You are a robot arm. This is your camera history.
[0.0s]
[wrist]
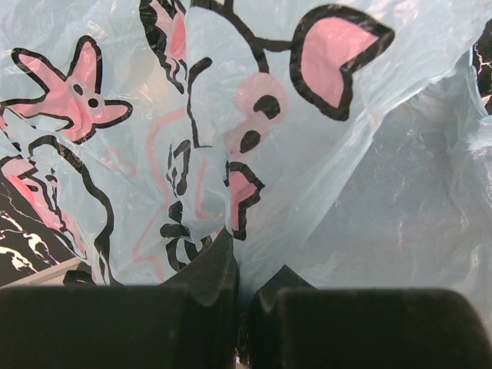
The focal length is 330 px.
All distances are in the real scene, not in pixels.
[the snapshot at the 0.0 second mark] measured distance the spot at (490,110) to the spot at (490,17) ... 9 centimeters
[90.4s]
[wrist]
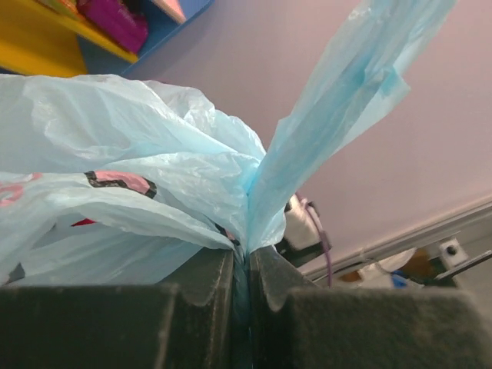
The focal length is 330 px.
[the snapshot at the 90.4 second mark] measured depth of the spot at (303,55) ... 74 centimeters
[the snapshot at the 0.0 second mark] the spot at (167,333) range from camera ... 4 centimeters
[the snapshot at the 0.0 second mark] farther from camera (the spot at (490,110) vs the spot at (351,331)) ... The spot at (490,110)
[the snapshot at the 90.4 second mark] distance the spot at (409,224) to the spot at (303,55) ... 47 centimeters
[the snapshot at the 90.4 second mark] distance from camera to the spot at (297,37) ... 73 centimeters
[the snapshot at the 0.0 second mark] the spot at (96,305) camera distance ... 3 centimeters
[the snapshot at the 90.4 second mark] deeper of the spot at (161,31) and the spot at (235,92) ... The spot at (235,92)
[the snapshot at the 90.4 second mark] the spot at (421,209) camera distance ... 77 centimeters
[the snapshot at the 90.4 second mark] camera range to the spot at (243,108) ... 81 centimeters
